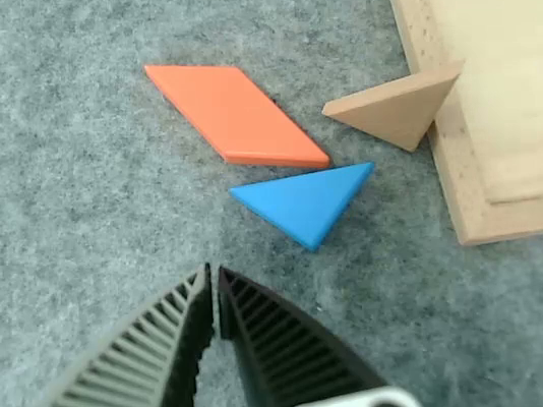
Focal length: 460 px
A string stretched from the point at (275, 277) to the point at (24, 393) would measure 3.5 in.
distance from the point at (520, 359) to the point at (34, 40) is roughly 8.2 in
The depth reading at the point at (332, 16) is 6.9 in.
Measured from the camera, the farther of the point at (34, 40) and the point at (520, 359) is the point at (34, 40).
